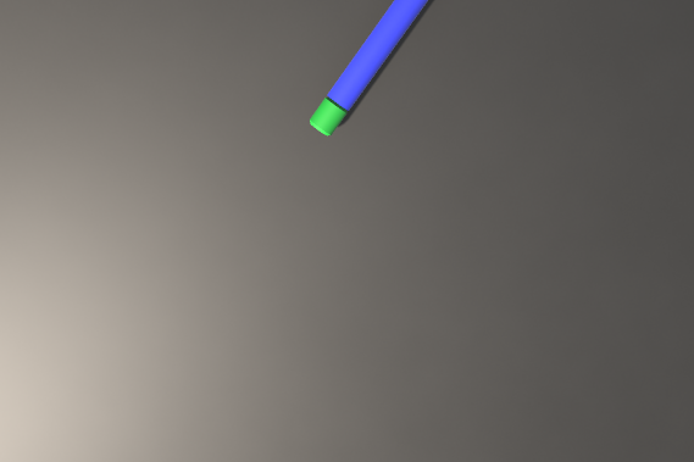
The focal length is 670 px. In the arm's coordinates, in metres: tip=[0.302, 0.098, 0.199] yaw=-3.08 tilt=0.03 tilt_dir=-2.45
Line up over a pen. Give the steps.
Pen: pixel (410, 0)
Going straight down, the gripper lands at: (336, 292)
Offset right in the picture ~ 0.022 m
Offset up in the picture ~ 0.102 m
Picture right, in the arm's axes = (cos(yaw), sin(yaw)) = (cos(-3.08), sin(-3.08)) = (-0.998, -0.062)
Picture up, in the arm's axes = (-sin(yaw), cos(yaw)) = (0.062, -0.998)
Move = offset right * picture right + offset up * picture up = 0.022 * (-0.998, -0.062) + 0.102 * (0.062, -0.998) = (-0.016, -0.103) m
Goal = tip + move = (0.302, 0.098) + (-0.016, -0.103) = (0.286, -0.005) m
Length of the move = sqrt((-0.016)**2 + (-0.103)**2) = 0.104 m
Lined up before the move (within 0.02 m)? 0.104 >= 0.02, so no
